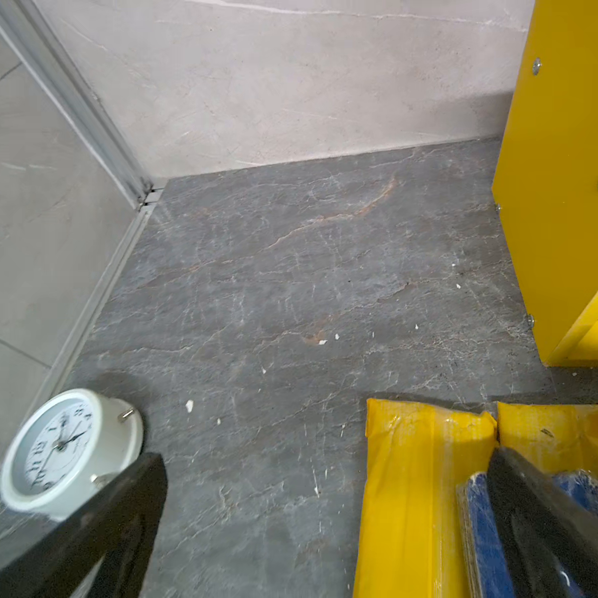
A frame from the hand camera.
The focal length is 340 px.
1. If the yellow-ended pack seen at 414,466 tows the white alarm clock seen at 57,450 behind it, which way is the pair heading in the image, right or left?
right
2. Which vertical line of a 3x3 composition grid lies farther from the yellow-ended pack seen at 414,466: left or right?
left
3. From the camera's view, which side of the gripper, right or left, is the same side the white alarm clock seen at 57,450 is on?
left
